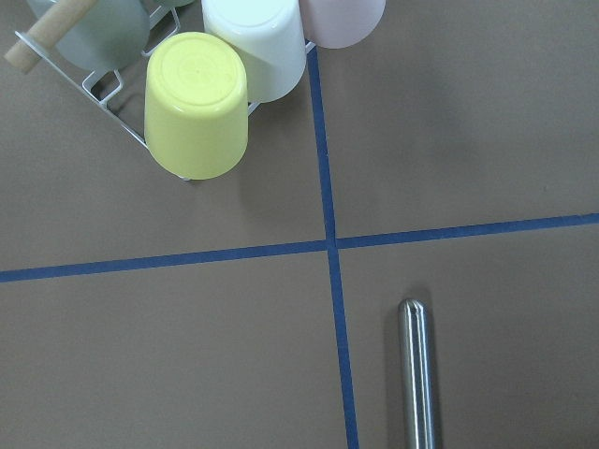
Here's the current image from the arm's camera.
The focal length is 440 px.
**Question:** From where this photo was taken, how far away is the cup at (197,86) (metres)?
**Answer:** The depth of the cup at (197,86) is 0.251 metres.

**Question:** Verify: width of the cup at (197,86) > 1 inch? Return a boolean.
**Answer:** true

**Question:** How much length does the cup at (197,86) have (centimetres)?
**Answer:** At full length, the cup at (197,86) measures close to 9.7 centimetres.

